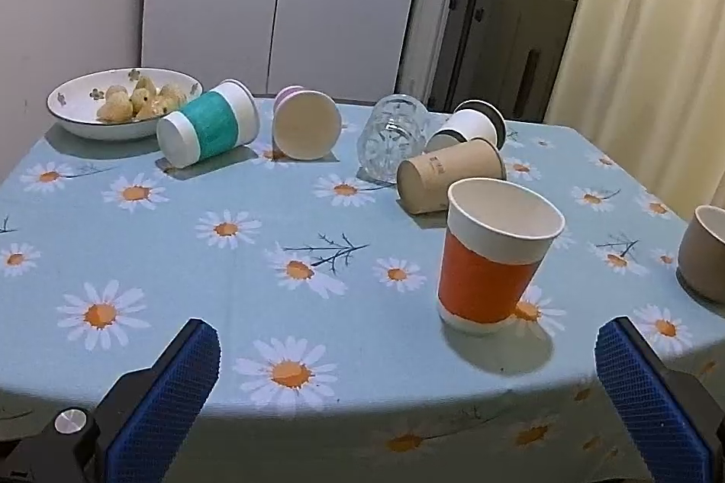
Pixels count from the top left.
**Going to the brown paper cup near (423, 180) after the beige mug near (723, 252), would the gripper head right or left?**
left

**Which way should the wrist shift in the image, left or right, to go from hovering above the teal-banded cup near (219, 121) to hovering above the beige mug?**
right

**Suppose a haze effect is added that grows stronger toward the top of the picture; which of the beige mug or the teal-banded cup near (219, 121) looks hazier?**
the teal-banded cup

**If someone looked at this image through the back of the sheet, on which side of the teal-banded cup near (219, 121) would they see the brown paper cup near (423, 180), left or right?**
left

